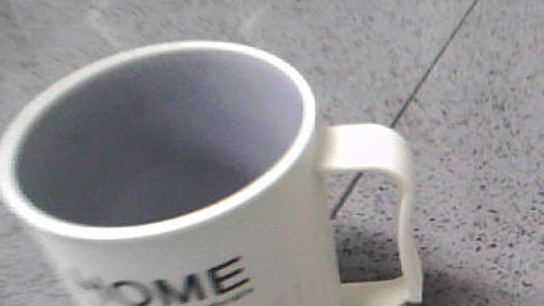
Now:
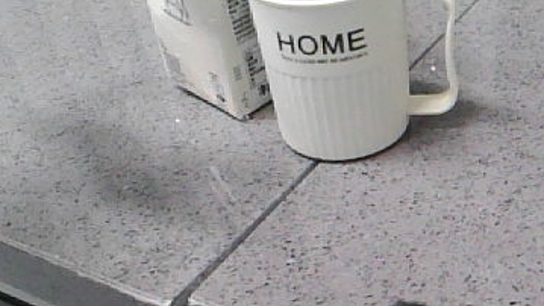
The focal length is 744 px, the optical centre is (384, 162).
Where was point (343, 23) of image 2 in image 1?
[197, 257]
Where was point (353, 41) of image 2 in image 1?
[222, 280]
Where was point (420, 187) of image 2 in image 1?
out of view
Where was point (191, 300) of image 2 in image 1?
out of view
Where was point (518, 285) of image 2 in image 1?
out of view
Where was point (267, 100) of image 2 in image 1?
hidden
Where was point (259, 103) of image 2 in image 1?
hidden
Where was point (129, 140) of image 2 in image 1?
out of view
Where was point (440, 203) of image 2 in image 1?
out of view
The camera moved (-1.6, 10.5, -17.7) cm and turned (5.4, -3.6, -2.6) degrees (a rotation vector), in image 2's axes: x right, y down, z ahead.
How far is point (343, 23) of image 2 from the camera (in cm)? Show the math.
Match in image 1: (197, 257)
Lens distortion: small
With the camera's turn undone = (197, 257) rotated by (-5.4, 3.6, 2.6) degrees = (238, 320)
Shift in y = 320 - 23 = 297 px
Pixels from centre = 320 - 162 = 158 px
Depth = (focal length * move down - pixels from centre * move ahead) / shift = (744 * 10.5 - 158 * (-17.7)) / 297 = (7812 - (-2796.6)) / 297 = 10608.6 / 297 = 35.7 cm
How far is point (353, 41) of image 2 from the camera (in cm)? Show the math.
Match in image 1: (222, 280)
Lens distortion: small
With the camera's turn undone = (222, 280) rotated by (-5.4, 3.6, 2.6) degrees = (261, 345)
Shift in y = 345 - 41 = 304 px
Pixels from centre = 345 - 162 = 183 px
Depth = (focal length * move down - pixels from centre * move ahead) / shift = (744 * 10.5 - 183 * (-17.7)) / 304 = (7812 - (-3239.1)) / 304 = 11051.1 / 304 = 36.4 cm
